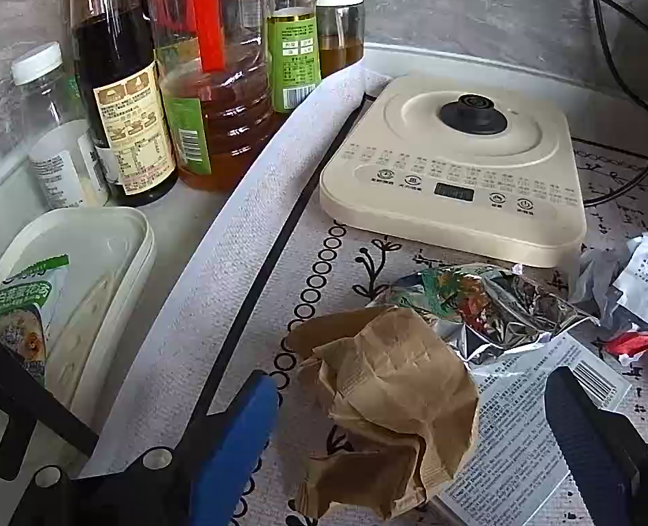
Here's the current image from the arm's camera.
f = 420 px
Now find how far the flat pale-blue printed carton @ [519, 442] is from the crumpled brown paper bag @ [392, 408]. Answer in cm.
6.2 centimeters
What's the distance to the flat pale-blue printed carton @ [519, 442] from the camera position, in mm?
141 millimeters
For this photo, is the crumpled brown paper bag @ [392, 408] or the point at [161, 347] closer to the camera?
The crumpled brown paper bag @ [392, 408]
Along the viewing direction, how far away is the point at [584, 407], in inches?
3.2 inches
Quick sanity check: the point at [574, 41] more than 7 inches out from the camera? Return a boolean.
True
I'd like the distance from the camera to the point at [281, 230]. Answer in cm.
27.1 centimeters
